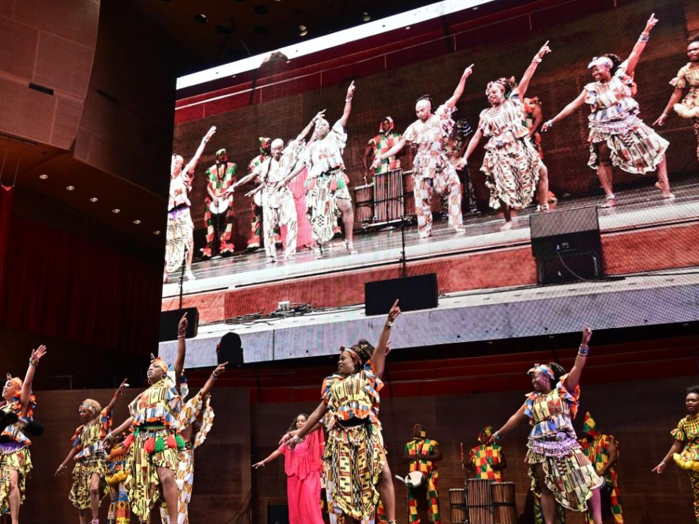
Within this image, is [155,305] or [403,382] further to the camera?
[155,305]

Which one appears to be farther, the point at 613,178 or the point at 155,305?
the point at 155,305

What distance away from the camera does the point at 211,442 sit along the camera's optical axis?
11.7m

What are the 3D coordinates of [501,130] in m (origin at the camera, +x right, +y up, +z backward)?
(2.37, 2.06, -11.76)

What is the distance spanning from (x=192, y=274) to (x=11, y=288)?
4526 mm

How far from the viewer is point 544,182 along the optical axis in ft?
37.1

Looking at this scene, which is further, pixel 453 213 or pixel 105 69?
pixel 105 69

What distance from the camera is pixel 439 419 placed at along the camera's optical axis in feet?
36.3

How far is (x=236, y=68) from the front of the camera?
1468cm

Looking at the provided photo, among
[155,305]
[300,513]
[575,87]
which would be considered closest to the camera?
[300,513]

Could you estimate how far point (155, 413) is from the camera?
6971 millimetres

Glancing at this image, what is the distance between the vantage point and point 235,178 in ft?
45.4

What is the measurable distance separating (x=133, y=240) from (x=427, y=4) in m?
9.39

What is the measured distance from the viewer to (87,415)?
9896 millimetres

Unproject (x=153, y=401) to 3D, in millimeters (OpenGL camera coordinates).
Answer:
(-1862, -1323, -6968)

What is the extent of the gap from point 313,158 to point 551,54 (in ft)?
14.0

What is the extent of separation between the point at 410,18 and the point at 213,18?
534 cm

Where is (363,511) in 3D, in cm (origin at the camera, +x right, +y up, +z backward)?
(11, -209, -626)

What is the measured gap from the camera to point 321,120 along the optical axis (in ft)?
43.8

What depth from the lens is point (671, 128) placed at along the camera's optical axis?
1065 centimetres

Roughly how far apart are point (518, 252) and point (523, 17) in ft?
13.3

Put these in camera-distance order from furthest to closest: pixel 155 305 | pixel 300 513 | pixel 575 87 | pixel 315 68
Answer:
1. pixel 155 305
2. pixel 315 68
3. pixel 575 87
4. pixel 300 513

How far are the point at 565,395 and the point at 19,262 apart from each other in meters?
12.4
